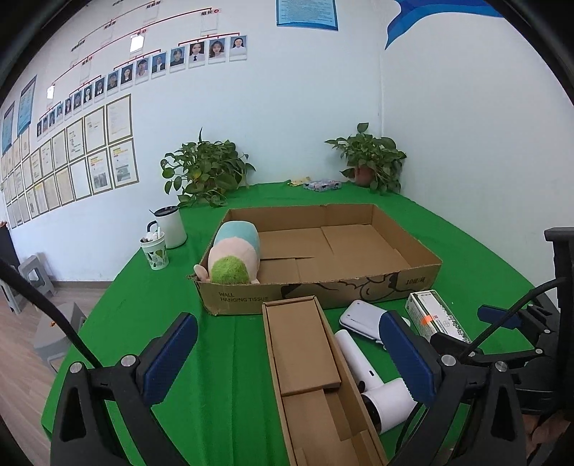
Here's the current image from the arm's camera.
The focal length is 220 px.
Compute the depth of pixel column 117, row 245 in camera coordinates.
1594 mm.

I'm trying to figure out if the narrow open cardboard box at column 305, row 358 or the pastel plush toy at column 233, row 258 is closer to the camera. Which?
The narrow open cardboard box.

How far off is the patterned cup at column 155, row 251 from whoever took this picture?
546 mm.

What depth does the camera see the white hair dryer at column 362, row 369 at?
263 mm.

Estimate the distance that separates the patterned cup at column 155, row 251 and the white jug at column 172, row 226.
146 mm.

